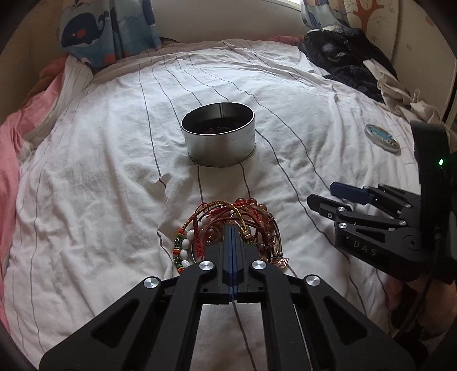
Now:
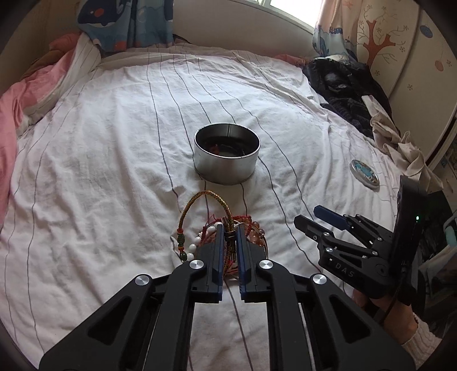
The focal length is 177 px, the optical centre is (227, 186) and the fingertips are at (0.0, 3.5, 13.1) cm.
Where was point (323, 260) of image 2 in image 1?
[338, 239]
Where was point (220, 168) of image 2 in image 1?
[214, 150]
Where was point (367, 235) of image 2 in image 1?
[394, 204]
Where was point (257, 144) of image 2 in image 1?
[251, 117]
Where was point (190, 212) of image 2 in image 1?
[179, 201]
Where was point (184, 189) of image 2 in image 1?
[170, 176]
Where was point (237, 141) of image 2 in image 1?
[233, 120]
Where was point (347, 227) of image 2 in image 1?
[369, 200]
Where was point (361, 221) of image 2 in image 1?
[385, 190]
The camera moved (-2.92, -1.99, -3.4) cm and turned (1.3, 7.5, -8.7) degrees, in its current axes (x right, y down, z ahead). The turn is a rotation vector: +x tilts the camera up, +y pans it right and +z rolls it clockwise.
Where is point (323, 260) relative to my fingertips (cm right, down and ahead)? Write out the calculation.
In image 1: (338, 239)
Lens distortion: too large to triangulate
Estimated depth ≈ 13.6 cm
Right of the camera ≈ 9.0 cm
Down from the camera ≈ 6.9 cm
From the fingertips = (right, down, depth) − fingertips = (9.0, 6.9, 13.6) − (0.0, 3.5, 13.1) = (9.0, 3.4, 0.5) cm
If I closed now, would that point be between the fingertips? no
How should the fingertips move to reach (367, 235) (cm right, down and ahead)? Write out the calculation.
In image 1: (394, 204)
Lens distortion: too large to triangulate
Estimated depth ≈ 16.3 cm
Right of the camera ≈ 17.7 cm
Down from the camera ≈ 6.2 cm
From the fingertips = (right, down, depth) − fingertips = (17.7, 6.2, 16.3) − (0.0, 3.5, 13.1) = (17.7, 2.7, 3.2) cm
If I closed now, would that point be between the fingertips? no
